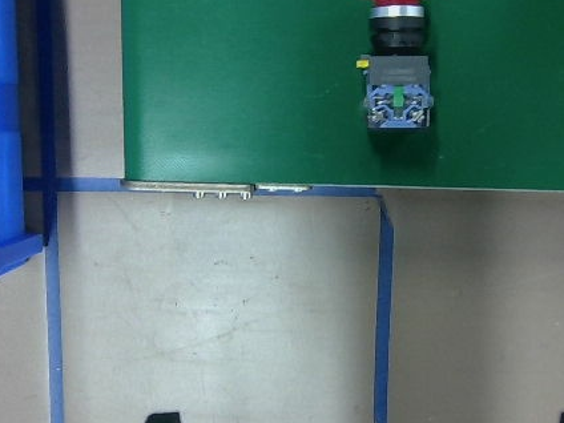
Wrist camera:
> Depth reading at the point at (486, 12)?
Maybe 34.6 centimetres.
> Depth reading at the point at (527, 136)?
Maybe 35.2 centimetres.
> Depth reading at the point at (89, 31)?
Maybe 43.4 centimetres.
> Depth reading at the point at (88, 230)?
Maybe 45.5 centimetres.
> Depth reading at the point at (197, 64)?
Maybe 36.5 centimetres.
> Depth reading at the point at (426, 16)?
Maybe 35.0 centimetres.
